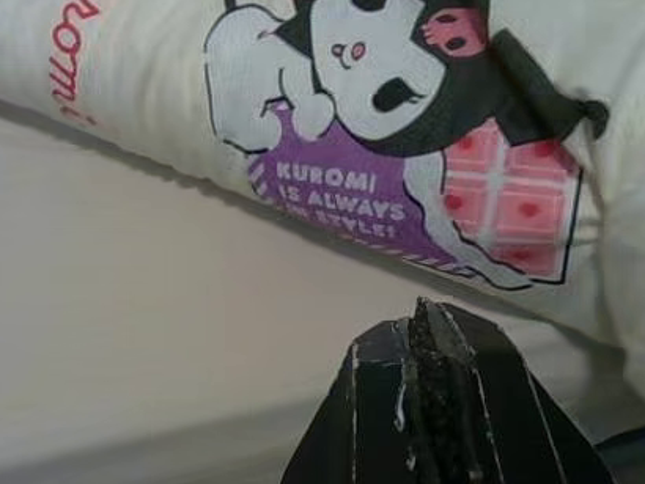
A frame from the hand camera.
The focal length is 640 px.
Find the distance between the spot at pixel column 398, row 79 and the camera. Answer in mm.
336 millimeters

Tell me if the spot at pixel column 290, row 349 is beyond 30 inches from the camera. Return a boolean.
false

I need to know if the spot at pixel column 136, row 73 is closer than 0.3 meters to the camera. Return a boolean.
false

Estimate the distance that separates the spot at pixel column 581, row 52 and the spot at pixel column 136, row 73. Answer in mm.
257 millimeters

